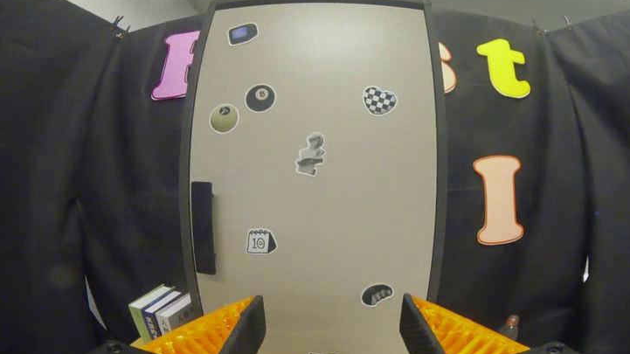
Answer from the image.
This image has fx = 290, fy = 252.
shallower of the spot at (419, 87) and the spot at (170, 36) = the spot at (419, 87)
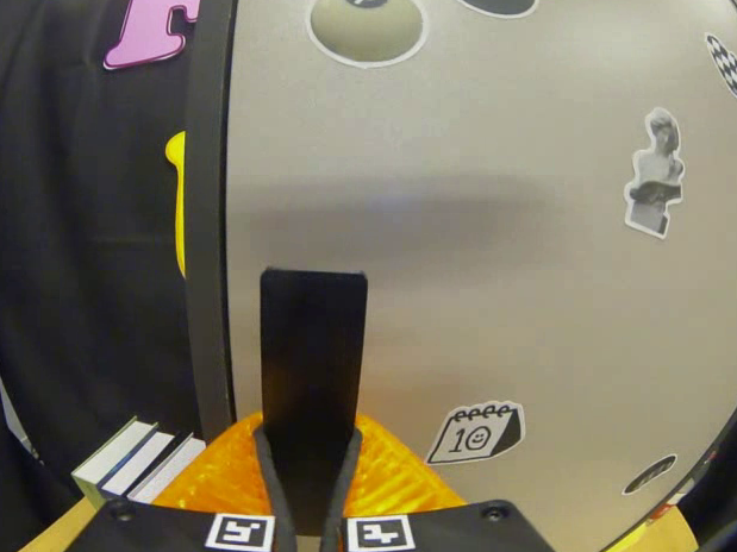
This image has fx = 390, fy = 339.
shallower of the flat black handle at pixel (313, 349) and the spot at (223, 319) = the flat black handle at pixel (313, 349)
